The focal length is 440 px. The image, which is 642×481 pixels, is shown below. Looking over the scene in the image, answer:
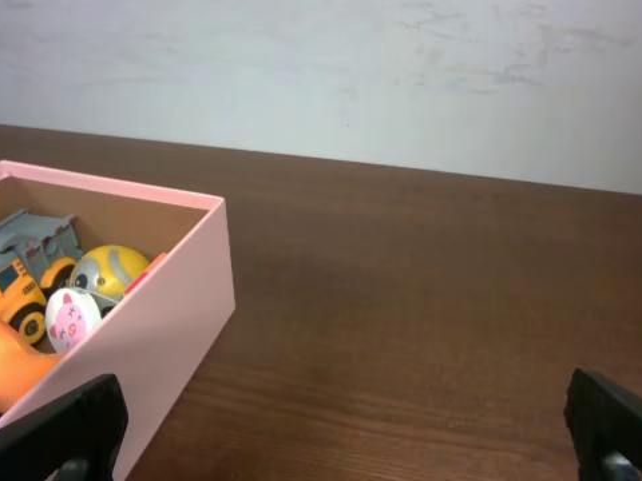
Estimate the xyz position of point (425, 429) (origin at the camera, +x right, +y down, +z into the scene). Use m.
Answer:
(0.067, 0.120, 0.273)

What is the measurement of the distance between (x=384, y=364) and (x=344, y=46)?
404 millimetres

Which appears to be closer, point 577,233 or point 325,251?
point 325,251

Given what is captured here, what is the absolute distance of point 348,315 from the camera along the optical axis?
0.358 meters

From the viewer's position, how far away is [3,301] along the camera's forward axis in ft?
0.950

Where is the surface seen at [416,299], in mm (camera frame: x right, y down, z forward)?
(84, 52, 377)

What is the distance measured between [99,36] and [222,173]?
0.254 m

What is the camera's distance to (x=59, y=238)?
0.330 metres

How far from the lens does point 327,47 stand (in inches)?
21.52

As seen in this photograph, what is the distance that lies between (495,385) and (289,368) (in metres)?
0.147

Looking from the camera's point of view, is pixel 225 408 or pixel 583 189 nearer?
pixel 225 408

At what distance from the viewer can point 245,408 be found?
0.283 m

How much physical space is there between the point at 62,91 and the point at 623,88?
754mm

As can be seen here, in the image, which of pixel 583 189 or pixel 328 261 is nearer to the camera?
pixel 328 261

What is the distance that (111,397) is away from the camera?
92 millimetres

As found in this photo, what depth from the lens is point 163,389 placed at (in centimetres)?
26.5

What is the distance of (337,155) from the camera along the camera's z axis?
621mm
